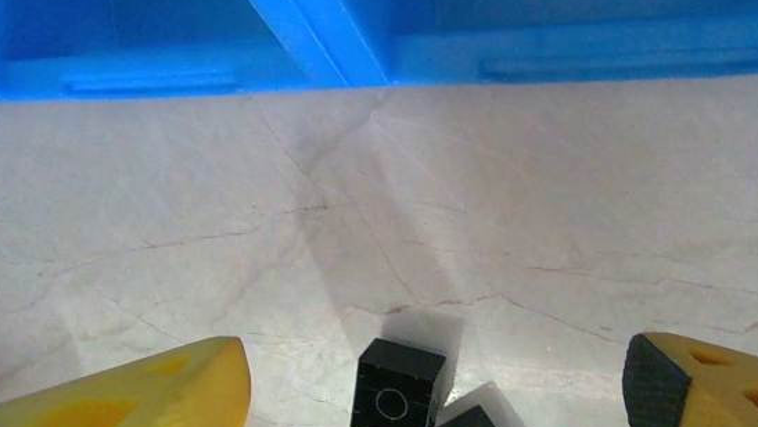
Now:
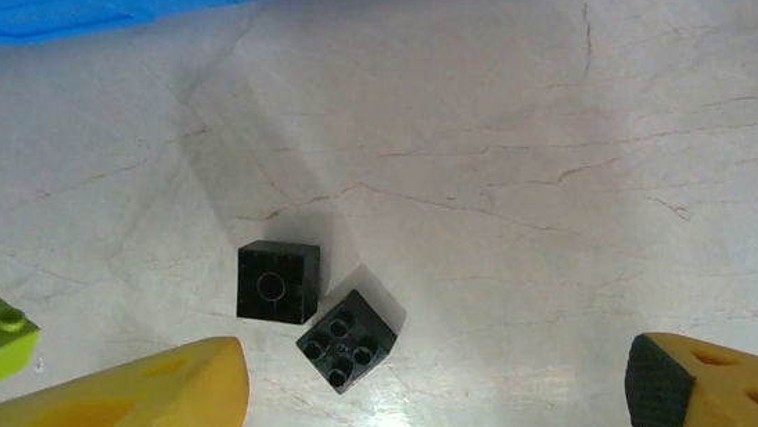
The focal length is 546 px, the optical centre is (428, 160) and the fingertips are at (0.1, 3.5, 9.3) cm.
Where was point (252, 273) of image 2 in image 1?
[371, 385]
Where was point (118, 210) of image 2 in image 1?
[225, 275]
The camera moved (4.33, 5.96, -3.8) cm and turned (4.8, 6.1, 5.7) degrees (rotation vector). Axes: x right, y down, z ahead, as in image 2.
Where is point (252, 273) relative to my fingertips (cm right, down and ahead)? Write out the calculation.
Same point in image 1: (371, 385)
Lens distortion: small
Corrected for the turn = (371, 385) rotated by (-4.8, -6.1, -5.7) degrees = (334, 452)
Shift in y = 452 - 273 = 179 px
Pixels from centre = 452 - 160 = 292 px
Depth = (focal length * move down - pixels from centre * move ahead) / shift = (546 * 5.96 - 292 * (-3.8)) / 179 = (3254.16 - (-1109.6)) / 179 = 4363.76 / 179 = 24.4 cm
Right of the camera = (x - centre x) * depth / focal length = (252 - 428) * 24.4 / 546 = -7.9 cm
Down from the camera = (y - centre y) * depth / focal length = (273 - 160) * 24.4 / 546 = 5.0 cm
From the fingertips = (right, down, depth) - fingertips = (-7.9, 5.0, 24.4) - (0.1, 3.5, 9.3) = (-8.0, 1.5, 15.1) cm
Would the fingertips close on that exact spot? no
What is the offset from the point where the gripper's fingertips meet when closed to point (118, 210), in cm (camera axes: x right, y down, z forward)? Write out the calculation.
Same point in image 1: (225, 275)
Lens distortion: small
Corrected for the turn = (225, 275) rotated by (-4.8, -6.1, -5.7) degrees = (166, 355)
Shift in y = 355 - 210 = 145 px
Pixels from centre = 355 - 160 = 195 px
Depth = (focal length * move down - pixels from centre * move ahead) / shift = (546 * 5.96 - 195 * (-3.8)) / 145 = (3254.16 - (-741)) / 145 = 3995.16 / 145 = 27.6 cm
Right of the camera: about -15.9 cm
Down from the camera: about 2.5 cm
From the fingertips = (right, down, depth) - fingertips = (-15.9, 2.5, 27.6) - (0.1, 3.5, 9.3) = (-16.0, -1.0, 18.3) cm
Would the fingertips close on that exact spot? no
